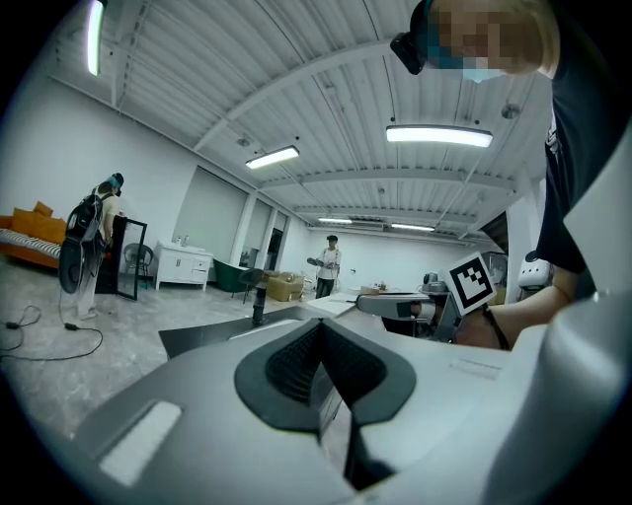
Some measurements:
Is the spot at (275, 294) nearer the camera than the spot at (302, 231), or is it the reverse?
Answer: I'd say the spot at (275, 294).
Say the depth of the spot at (263, 297). In feet, please.
Answer: The camera is 2.0 feet from the spot at (263, 297).
Please tell me the depth of the spot at (203, 237) as seen from the camera. In feet, please.
Answer: 9.2 feet from the camera.
Where along the depth axis is the spot at (284, 295), counting from the camera (feet)?
Answer: Somewhere near 10.9 feet.
